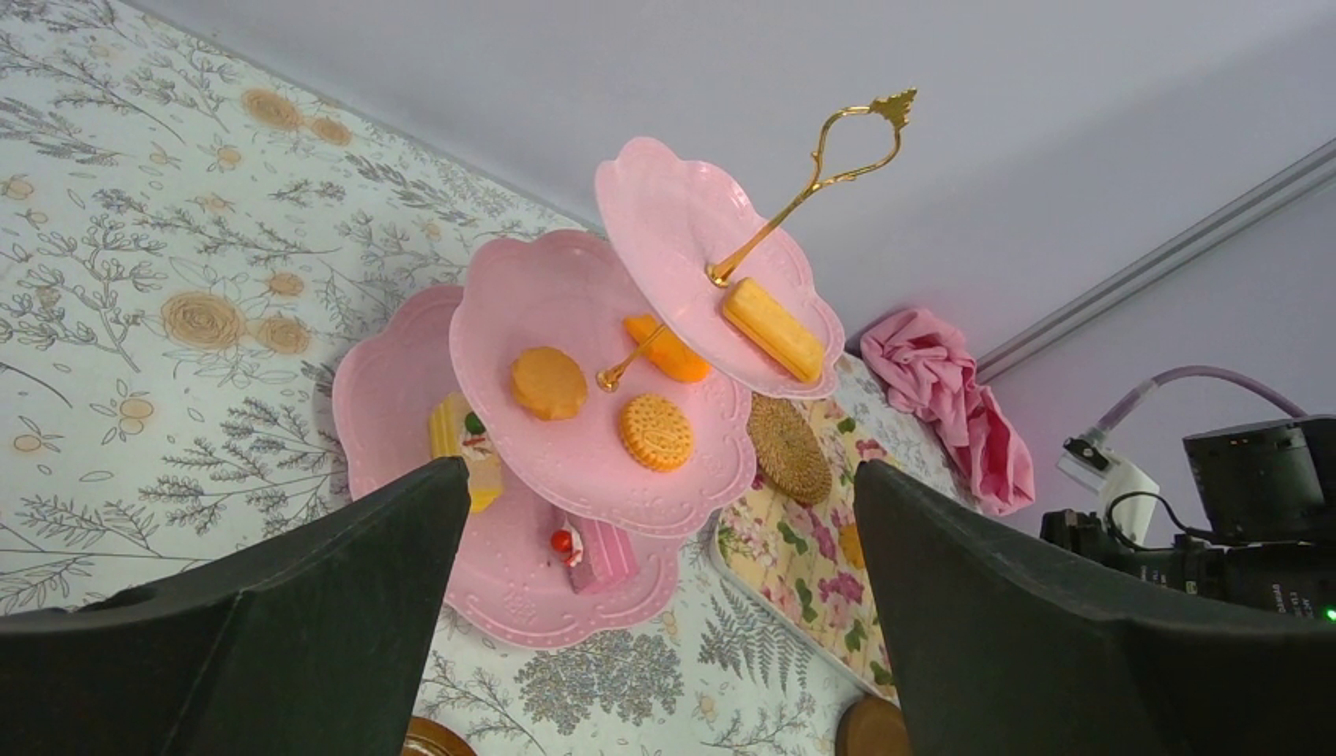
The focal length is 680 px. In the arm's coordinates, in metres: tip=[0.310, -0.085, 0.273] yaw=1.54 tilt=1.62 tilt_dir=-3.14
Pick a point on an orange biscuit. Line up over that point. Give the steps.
Orange biscuit: at (656, 437)
Spot straight below the gripper: (319, 747)
Error right in the picture ≈ 0.100 m
Error up in the picture ≈ 0.153 m
Picture right, in the arm's axes = (cos(yaw), sin(yaw)) = (cos(1.54), sin(1.54)) = (0.031, 1.000)
Picture up, in the arm's axes = (-sin(yaw), cos(yaw)) = (-1.000, 0.031)
Move = error right * picture right + error up * picture up = 0.100 * (0.031, 1.000) + 0.153 * (-1.000, 0.031) = (-0.150, 0.105) m
Target = tip + move = (0.310, -0.085) + (-0.150, 0.105) = (0.160, 0.020) m
Distance to move = sqrt((-0.150)^2 + 0.105^2) = 0.183 m
Lined up before moving (within 0.02 m)? 0.183 >= 0.02, so no
